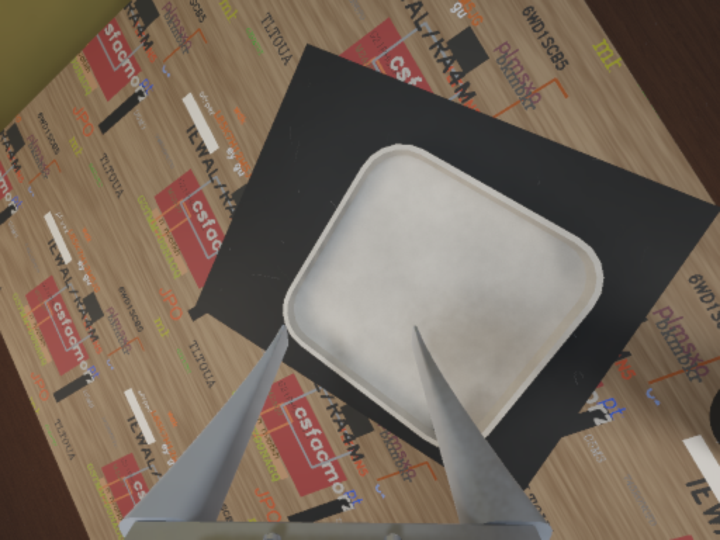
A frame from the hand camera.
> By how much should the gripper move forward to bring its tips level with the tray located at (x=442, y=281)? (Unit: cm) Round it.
around 9 cm
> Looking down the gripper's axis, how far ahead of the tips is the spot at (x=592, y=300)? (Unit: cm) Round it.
around 5 cm
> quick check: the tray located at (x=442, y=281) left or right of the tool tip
right
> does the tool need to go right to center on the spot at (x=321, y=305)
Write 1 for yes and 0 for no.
0
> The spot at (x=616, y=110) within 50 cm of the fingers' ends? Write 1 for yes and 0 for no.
1
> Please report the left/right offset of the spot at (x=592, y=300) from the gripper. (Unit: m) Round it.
right: 0.20 m
